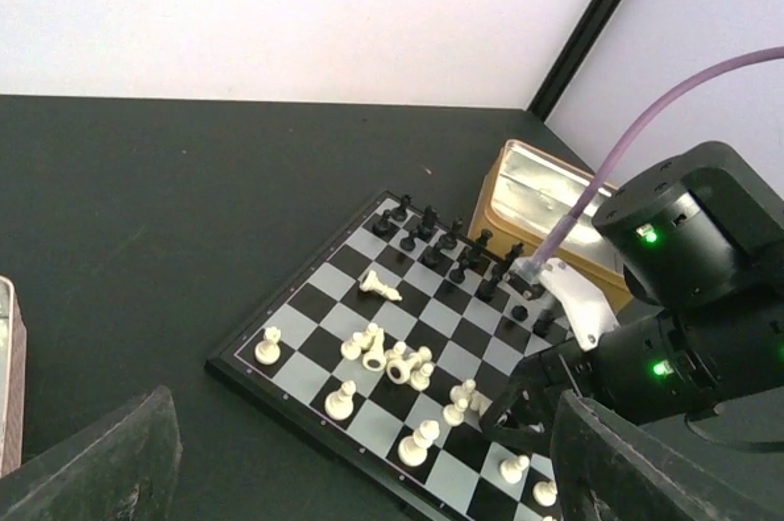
How far in the gripper's pointing direction does the board at column 460, row 494 lie beyond the fingertips in inches? No need to be exact. 7
what in-plane offset gets the end effector aligned with the board at column 460, row 494 in the wrist cam view
In inches, please. No need to be exact. Positive means left and down. (-2, +9)
Does the end effector have to travel left to line up with the white pawn at column 266, row 351? Yep.
Estimate how far from the lens the white pawn at column 266, row 351 is. In inches, please. No need to be exact. 15
